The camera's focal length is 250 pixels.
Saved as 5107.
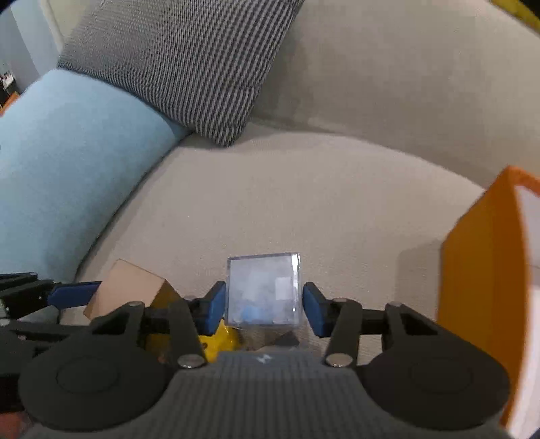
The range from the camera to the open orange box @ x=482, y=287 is 125 mm.
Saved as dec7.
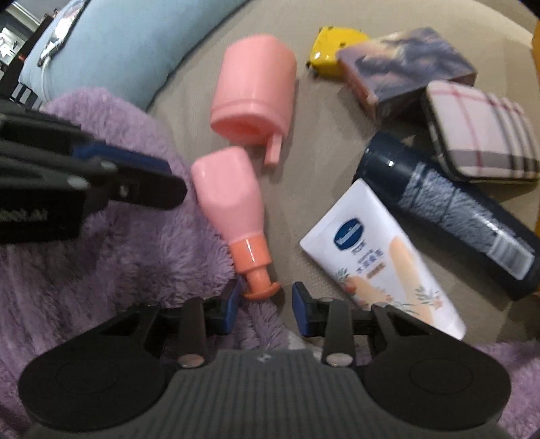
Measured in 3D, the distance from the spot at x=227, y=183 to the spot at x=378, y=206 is 84 mm.
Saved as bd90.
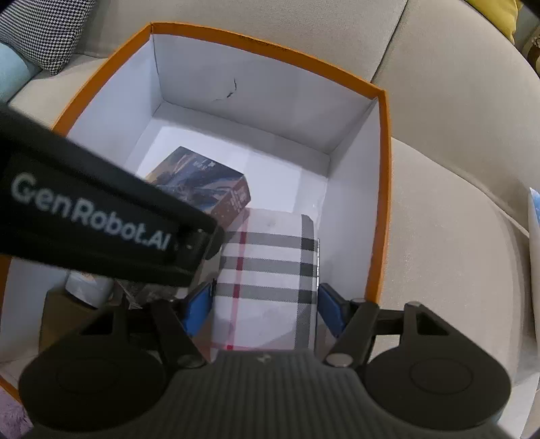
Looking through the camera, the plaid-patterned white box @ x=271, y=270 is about 136 mm away.
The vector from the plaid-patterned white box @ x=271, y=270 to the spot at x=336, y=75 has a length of 169 mm.
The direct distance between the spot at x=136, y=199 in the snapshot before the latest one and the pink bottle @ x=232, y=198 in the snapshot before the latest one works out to 58 mm.
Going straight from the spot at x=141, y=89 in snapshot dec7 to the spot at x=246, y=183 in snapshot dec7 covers 201 mm.
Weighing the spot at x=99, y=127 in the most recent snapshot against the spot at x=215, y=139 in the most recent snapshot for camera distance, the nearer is the spot at x=99, y=127 in the most recent snapshot.
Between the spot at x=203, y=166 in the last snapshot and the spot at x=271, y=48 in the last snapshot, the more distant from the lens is the spot at x=271, y=48 in the last snapshot.
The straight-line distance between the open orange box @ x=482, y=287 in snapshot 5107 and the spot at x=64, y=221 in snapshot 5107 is 398 mm.
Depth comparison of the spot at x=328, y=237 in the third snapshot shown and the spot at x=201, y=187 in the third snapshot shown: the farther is the spot at x=328, y=237 in the third snapshot shown.
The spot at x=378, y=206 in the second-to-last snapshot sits 121 mm from the camera.
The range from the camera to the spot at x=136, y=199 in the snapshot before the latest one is 97 mm.
